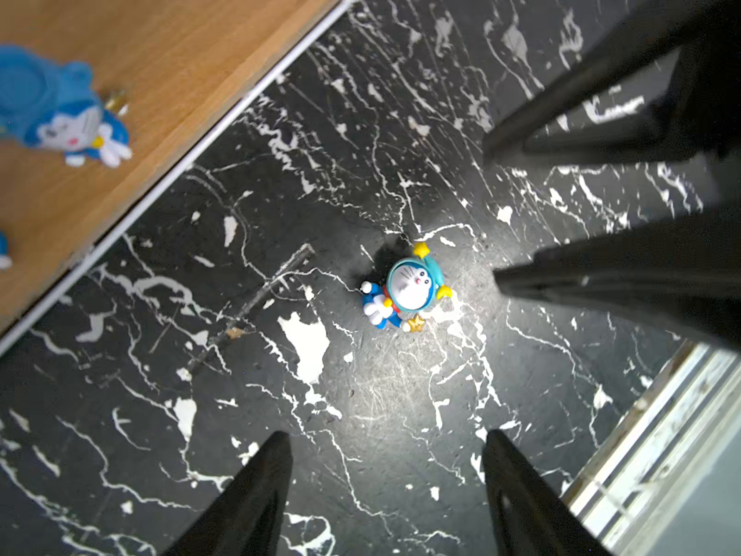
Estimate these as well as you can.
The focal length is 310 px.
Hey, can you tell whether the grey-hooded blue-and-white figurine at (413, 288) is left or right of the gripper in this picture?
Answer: right
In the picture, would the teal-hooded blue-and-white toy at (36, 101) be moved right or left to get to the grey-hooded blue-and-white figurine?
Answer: right
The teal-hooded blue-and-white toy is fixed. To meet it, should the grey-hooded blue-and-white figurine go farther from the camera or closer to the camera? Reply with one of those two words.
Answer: closer
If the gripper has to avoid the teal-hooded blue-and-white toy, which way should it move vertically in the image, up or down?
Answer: down
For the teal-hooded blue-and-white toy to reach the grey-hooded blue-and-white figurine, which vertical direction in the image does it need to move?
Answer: down
